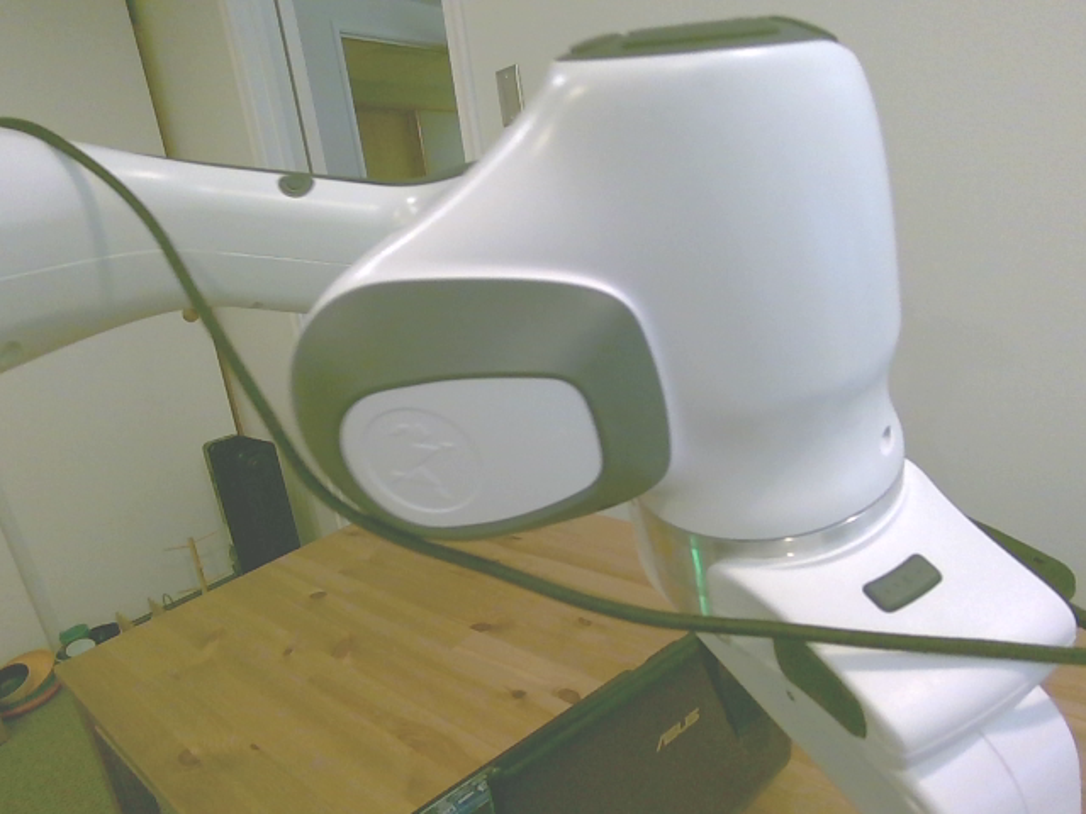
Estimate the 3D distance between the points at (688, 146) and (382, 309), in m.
0.083
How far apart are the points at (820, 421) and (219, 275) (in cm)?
25.3
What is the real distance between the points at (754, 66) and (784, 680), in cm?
20.2
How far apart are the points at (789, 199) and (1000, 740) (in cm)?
14.8
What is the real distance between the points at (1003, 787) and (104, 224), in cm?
34.4
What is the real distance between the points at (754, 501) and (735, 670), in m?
0.130
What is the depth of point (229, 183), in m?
0.279
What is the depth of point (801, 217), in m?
0.151
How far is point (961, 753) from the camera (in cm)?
16.9
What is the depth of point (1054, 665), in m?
0.168
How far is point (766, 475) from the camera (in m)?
0.183
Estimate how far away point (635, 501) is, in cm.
31.4
